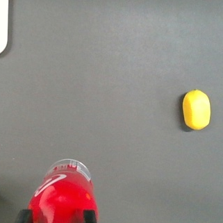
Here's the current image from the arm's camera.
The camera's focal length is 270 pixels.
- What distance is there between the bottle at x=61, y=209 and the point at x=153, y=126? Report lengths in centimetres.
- Just about 46.1 cm.
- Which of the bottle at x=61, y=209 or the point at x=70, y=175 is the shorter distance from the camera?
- The bottle at x=61, y=209 is the nearer one.
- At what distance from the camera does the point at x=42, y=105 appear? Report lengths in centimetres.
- About 55.2 cm from the camera.
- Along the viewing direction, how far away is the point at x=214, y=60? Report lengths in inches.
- Around 24.3 in.
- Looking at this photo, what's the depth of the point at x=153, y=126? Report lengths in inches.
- 23.6 in, roughly.
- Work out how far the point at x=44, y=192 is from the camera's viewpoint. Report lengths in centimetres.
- 17.5 cm, roughly.
